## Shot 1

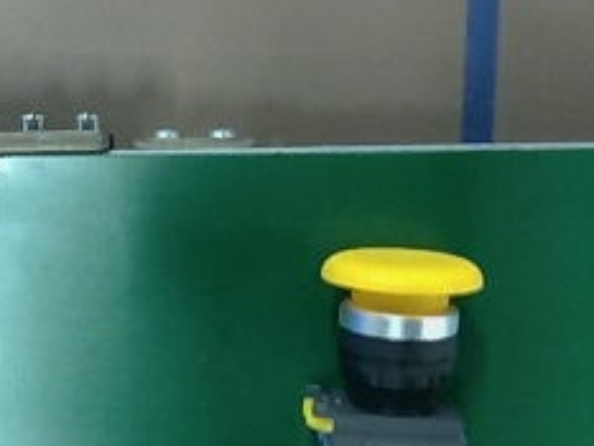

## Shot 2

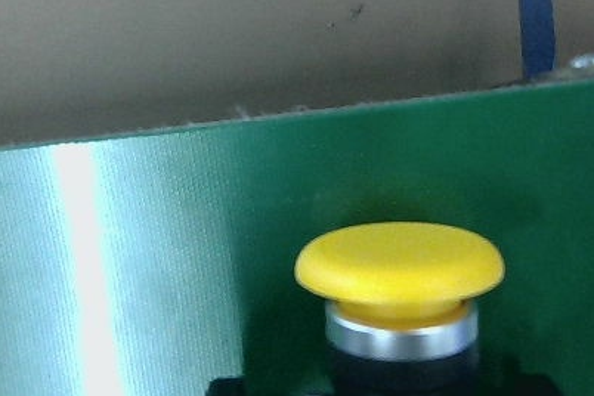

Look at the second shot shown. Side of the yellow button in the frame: right.
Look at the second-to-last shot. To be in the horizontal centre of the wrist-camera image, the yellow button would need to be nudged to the left.
